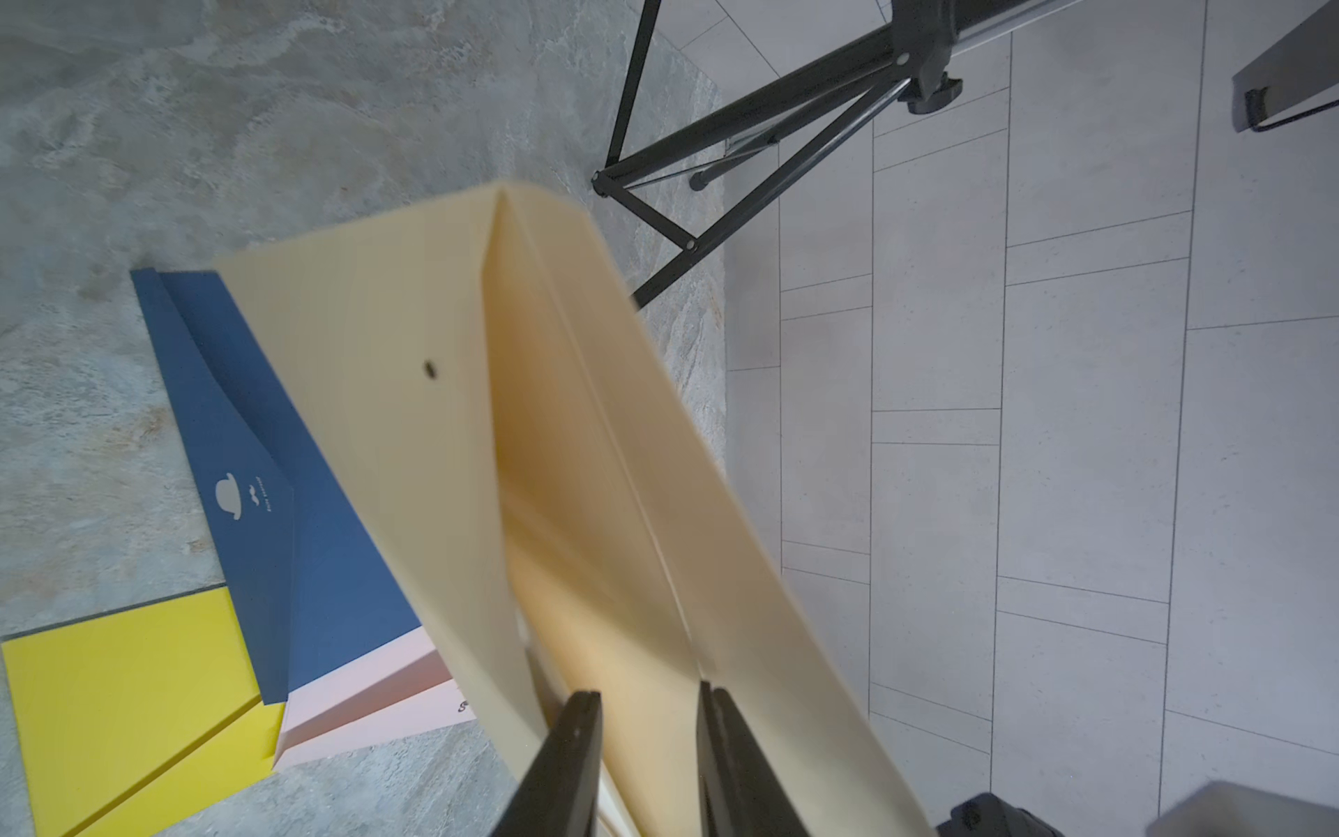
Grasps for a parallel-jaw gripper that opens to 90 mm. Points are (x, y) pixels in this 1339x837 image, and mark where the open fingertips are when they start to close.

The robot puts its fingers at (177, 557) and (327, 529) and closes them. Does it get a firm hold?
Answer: Yes

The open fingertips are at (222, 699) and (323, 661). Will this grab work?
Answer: No

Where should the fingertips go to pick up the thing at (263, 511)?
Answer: [[209, 555], [305, 535]]

